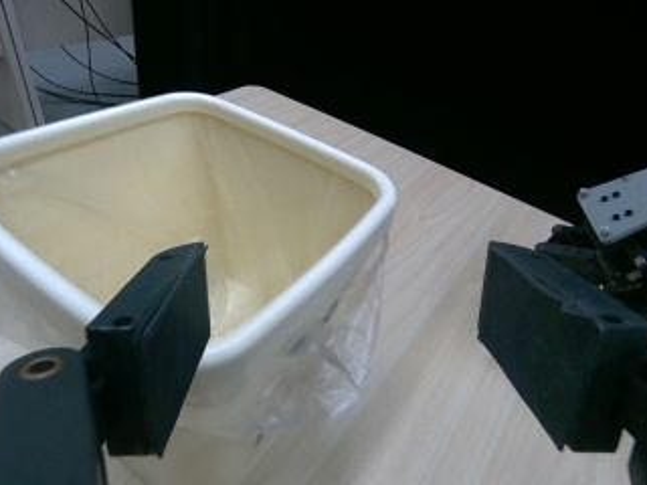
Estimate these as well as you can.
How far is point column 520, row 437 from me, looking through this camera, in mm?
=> 291
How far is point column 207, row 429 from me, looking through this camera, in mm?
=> 153
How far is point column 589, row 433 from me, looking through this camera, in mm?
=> 72
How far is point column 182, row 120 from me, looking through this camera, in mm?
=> 267
